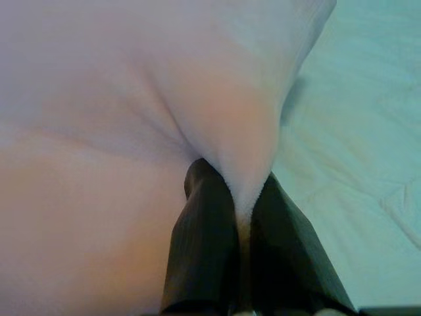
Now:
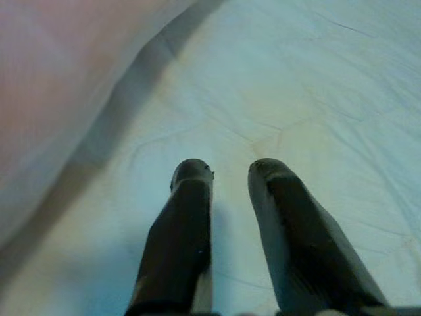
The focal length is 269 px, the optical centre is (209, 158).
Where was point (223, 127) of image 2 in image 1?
[347, 186]
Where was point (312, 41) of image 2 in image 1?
[412, 92]
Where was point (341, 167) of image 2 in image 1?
out of view
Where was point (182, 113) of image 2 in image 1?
[308, 178]
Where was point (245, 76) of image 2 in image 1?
[355, 137]
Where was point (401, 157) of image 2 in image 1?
out of view
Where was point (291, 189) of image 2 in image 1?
on the gripper
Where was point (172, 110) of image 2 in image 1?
[299, 176]
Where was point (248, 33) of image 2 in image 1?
[348, 96]
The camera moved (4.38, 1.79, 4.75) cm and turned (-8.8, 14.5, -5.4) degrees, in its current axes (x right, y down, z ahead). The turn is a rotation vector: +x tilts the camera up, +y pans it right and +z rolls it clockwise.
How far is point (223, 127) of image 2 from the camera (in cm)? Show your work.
In image 1: (347, 186)
Lens distortion: small
Corrected for the turn = (347, 186) rotated by (8.8, -14.5, 5.4) degrees = (268, 152)
Disparity in x = 268 - 223 = 45 px
Pixels from centre = 268 - 209 = 59 px
Depth = (focal length * move right - pixels from centre * move ahead) / disparity = (269 * 4.38 - 59 * 4.75) / 45 = (1178.22 - 280.25) / 45 = 897.97 / 45 = 20.0 cm
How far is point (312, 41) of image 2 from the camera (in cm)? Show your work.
In image 1: (412, 92)
Lens distortion: small
Corrected for the turn = (412, 92) rotated by (8.8, -14.5, 5.4) degrees = (333, 74)
Disparity in y = 74 - 41 = 33 px
Pixels from centre = 74 - 158 = -84 px
Depth = (focal length * move down - pixels from centre * move ahead) / disparity = (269 * 1.79 - (-84) * 4.75) / 33 = (481.51 - (-399)) / 33 = 880.51 / 33 = 26.7 cm
